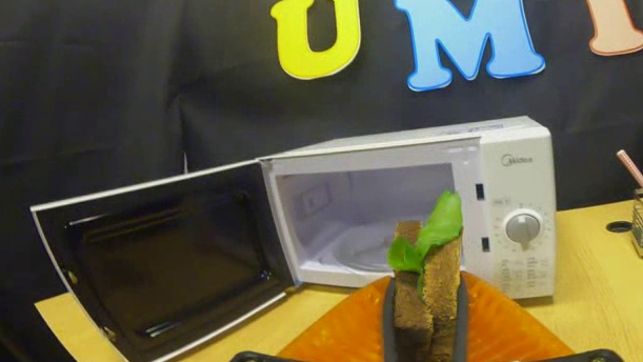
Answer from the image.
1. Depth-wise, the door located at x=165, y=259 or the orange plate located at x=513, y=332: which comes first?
orange plate
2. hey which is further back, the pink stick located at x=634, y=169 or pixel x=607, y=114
pixel x=607, y=114
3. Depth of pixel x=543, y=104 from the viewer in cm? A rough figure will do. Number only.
60
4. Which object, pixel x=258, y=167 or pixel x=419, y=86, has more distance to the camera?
pixel x=419, y=86
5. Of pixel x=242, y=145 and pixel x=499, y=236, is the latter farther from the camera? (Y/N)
N
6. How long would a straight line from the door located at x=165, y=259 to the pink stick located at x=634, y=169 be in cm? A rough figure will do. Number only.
66
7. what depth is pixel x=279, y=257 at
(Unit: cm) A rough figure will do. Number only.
52
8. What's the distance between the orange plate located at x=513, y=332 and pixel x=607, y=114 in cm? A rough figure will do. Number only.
73
